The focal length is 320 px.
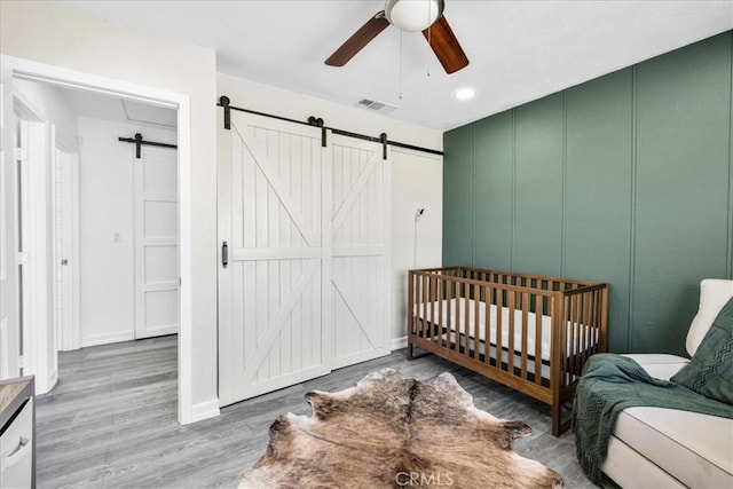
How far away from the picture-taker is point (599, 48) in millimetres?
2164

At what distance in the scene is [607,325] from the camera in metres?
2.51

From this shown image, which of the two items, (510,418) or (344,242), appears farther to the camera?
(344,242)

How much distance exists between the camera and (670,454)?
1.37 metres

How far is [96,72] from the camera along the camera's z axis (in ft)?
6.25

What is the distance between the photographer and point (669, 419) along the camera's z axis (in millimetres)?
1437

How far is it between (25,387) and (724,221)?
365 centimetres

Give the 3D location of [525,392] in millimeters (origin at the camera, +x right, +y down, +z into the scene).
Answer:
(1145, 1066, 2336)

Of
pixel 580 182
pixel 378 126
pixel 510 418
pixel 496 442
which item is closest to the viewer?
pixel 496 442

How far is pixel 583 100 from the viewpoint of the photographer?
266 cm

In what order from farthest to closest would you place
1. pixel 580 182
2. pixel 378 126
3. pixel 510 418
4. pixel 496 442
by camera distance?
pixel 378 126 → pixel 580 182 → pixel 510 418 → pixel 496 442

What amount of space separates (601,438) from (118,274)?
470 cm

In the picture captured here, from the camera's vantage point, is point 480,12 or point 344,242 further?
point 344,242

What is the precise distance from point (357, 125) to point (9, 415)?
9.96 feet

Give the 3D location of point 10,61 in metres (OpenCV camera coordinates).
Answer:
(-1.86, -0.96, 1.70)

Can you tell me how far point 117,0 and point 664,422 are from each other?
3430 millimetres

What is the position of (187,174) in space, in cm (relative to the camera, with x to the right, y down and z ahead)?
(-121, -47, 218)

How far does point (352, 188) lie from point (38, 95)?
2.53 metres

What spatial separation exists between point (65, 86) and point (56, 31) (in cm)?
28

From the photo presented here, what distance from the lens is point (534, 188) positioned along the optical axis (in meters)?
3.06

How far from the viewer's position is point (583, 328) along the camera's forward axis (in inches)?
91.4

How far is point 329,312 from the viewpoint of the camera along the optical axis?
9.95 feet

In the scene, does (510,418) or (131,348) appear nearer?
(510,418)
